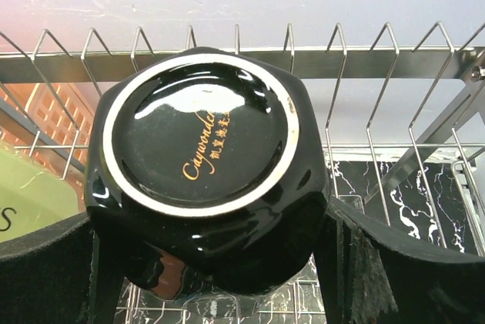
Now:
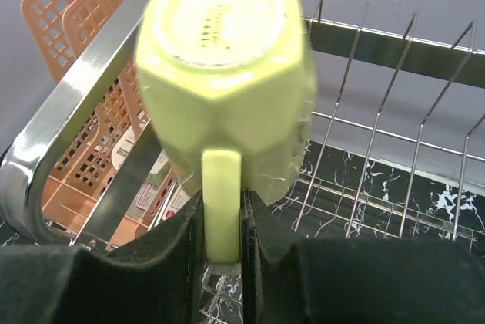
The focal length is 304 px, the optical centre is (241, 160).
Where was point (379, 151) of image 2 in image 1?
hidden
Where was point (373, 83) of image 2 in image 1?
hidden
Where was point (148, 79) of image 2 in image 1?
moved
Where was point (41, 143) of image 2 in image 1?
out of view
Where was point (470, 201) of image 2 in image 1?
[336, 169]
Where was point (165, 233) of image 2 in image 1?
on the gripper
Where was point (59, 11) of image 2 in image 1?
out of view
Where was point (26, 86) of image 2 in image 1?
out of view
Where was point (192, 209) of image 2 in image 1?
on the gripper
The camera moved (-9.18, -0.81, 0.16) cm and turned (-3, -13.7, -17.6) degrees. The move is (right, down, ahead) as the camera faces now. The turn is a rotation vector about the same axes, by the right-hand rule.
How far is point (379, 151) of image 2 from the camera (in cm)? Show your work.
Same point in image 1: hidden, so can't triangulate
Depth by eye ≈ 55.2 cm
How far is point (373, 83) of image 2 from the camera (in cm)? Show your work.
Same point in image 1: hidden, so can't triangulate
Depth by eye ≈ 44.0 cm
